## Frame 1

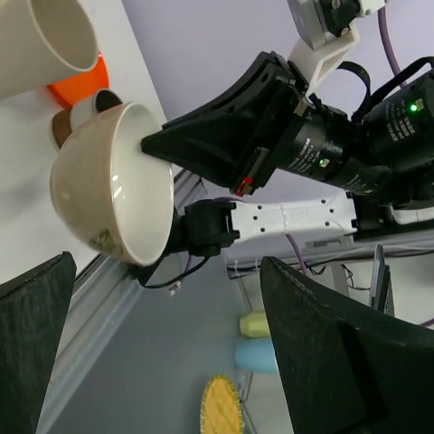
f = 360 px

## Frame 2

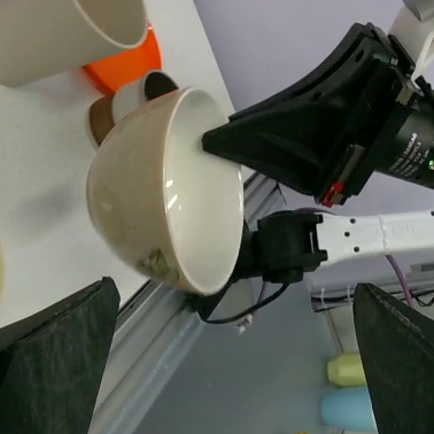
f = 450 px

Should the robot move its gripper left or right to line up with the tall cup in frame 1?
left
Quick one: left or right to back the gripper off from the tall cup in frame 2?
right
